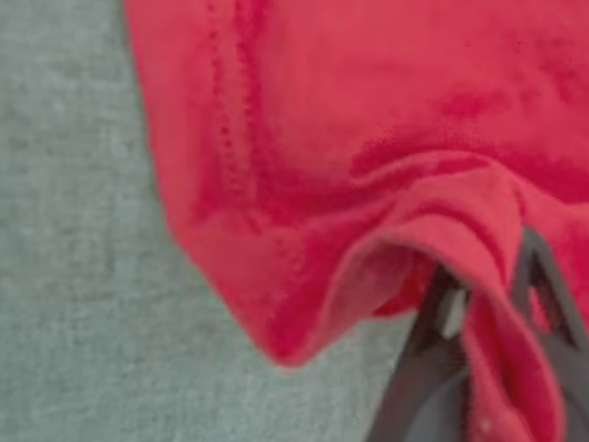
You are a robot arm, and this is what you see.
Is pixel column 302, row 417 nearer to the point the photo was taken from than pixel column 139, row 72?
No

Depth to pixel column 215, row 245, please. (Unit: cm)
Roughly 12.1 cm

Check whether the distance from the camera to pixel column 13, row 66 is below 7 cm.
No

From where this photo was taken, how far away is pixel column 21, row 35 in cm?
Roughly 10.9 cm

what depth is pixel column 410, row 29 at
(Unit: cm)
Roughly 12.7 cm

